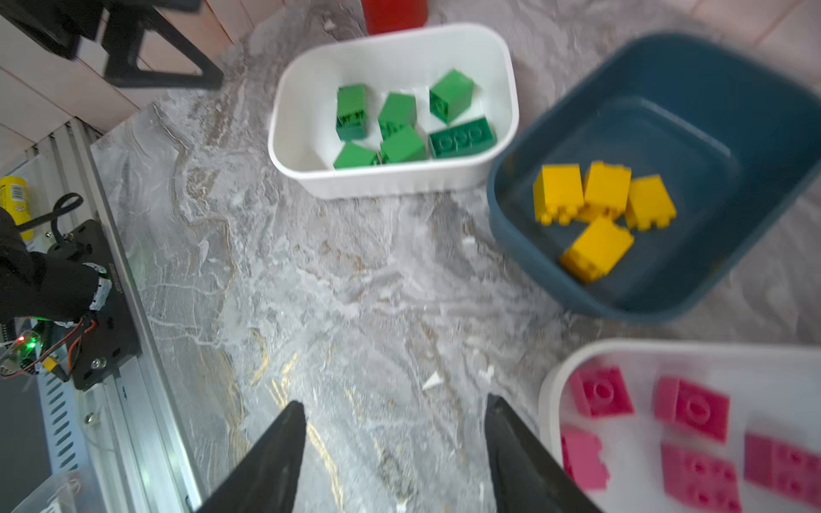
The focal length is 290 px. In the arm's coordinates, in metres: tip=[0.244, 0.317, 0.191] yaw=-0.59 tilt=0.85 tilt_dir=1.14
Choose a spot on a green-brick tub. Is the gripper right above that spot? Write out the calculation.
Green-brick tub: at (390, 182)
Spot straight below the gripper: (422, 386)
Gap right in the picture ≈ -0.021 m
Gap up in the picture ≈ 0.174 m
Picture right, in the arm's axes = (cos(yaw), sin(yaw)) = (cos(-0.59), sin(-0.59)) = (0.831, -0.556)
Picture up, in the arm's axes = (-sin(yaw), cos(yaw)) = (0.556, 0.831)
Move = gap right × picture right + gap up × picture up = -0.021 × (0.831, -0.556) + 0.174 × (0.556, 0.831) = (0.079, 0.156) m
New position = tip + move = (0.244, 0.317) + (0.079, 0.156) = (0.323, 0.473) m
Distance to move = √(0.079² + 0.156²) = 0.175 m
Lined up (within 0.02 m)? 0.175 ≥ 0.02, so no
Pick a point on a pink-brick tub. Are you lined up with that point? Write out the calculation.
Pink-brick tub: at (666, 347)
Spot straight below the gripper: (422, 386)
Gap right in the picture ≈ 0.161 m
Gap up in the picture ≈ 0.024 m
Picture right, in the arm's axes = (cos(yaw), sin(yaw)) = (cos(-0.59), sin(-0.59)) = (0.831, -0.556)
Picture up, in the arm's axes = (-sin(yaw), cos(yaw)) = (0.556, 0.831)
Move = gap right × picture right + gap up × picture up = 0.161 × (0.831, -0.556) + 0.024 × (0.556, 0.831) = (0.147, -0.070) m
New position = tip + move = (0.244, 0.317) + (0.147, -0.070) = (0.391, 0.247) m
Distance to move = √(0.147² + (-0.070)²) = 0.163 m
Lined up (within 0.02 m)? 0.163 ≥ 0.02, so no
